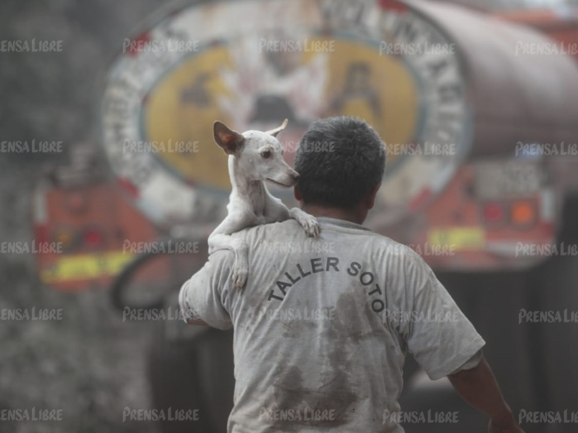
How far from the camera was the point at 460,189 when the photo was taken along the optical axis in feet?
37.0

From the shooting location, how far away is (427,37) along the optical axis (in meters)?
11.5

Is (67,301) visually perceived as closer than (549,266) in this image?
No

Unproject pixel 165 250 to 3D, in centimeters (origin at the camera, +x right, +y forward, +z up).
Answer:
(-67, 1148, -19)

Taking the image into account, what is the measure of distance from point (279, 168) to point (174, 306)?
5844 mm

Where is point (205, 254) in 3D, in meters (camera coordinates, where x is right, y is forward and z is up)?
(-0.44, 11.27, -0.20)

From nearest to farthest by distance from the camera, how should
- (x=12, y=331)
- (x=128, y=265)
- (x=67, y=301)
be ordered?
1. (x=128, y=265)
2. (x=12, y=331)
3. (x=67, y=301)

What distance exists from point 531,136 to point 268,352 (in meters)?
8.42

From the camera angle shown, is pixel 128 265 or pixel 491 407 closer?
pixel 491 407

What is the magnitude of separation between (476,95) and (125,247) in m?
2.34

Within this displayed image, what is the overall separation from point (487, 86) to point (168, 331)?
7.47 feet

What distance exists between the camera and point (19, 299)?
16.3 meters

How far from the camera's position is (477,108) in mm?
11532

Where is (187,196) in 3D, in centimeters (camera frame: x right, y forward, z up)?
(-58, 1213, 11)

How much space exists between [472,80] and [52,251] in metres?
2.80

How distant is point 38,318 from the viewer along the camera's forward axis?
15.4 metres

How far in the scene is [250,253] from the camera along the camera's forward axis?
502 centimetres

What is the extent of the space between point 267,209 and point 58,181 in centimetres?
717

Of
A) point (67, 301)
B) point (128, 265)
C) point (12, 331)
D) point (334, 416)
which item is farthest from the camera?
point (67, 301)

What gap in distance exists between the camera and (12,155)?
2328 cm

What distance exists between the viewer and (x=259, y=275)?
495 centimetres

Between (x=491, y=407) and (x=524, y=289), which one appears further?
(x=524, y=289)

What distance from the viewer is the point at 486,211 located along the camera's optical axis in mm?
11141
